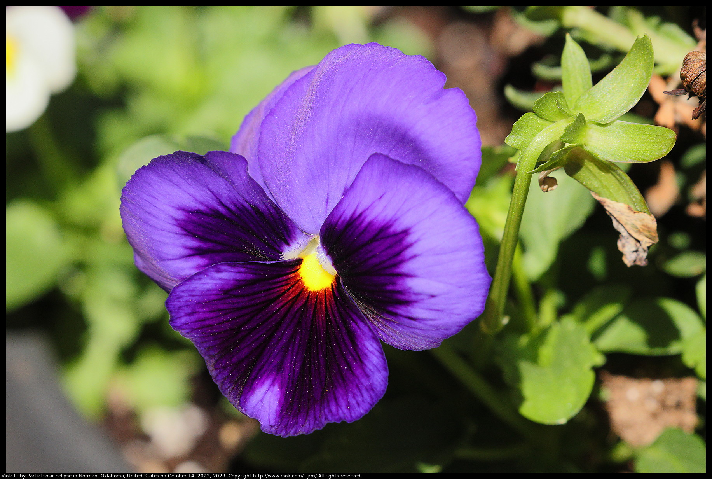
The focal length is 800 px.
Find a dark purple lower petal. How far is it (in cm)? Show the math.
Pixel: (281, 345)
Opposite edges: (178, 285), (375, 401)
Apparent size = √((375 - 178)² + (401 - 285)²) = 229 px
True size ≈ 3.7 cm
Distance from the camera = focal length · true size / apparent size = 800 · 3.7 / 229 = 12.9 cm
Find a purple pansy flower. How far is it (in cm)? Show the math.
Pixel: (320, 237)
Opposite edges: (215, 380), (443, 75)
Apparent size = √((443 - 215)² + (380 - 75)²) = 381 px
True size ≈ 6.1 cm
Distance from the camera = focal length · true size / apparent size = 800 · 6.1 / 381 = 12.8 cm
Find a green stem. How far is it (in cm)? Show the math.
Pixel: (514, 225)
Opposite edges: (486, 330), (546, 127)
Apparent size = √((546 - 486)² + (330 - 127)²) = 212 px
True size ≈ 3.3 cm
Distance from the camera = focal length · true size / apparent size = 800 · 3.3 / 212 = 12.5 cm
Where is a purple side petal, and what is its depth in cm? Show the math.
Pixel: (364, 127)
Opposite edges: (259, 154), (468, 103)
Apparent size = √((468 - 259)² + (154 - 103)²) = 215 px
True size ≈ 3.3 cm
Distance from the camera = focal length · true size / apparent size = 800 · 3.3 / 215 = 12.3 cm
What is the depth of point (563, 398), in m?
0.149
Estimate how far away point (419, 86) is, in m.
0.120
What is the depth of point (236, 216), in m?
0.133
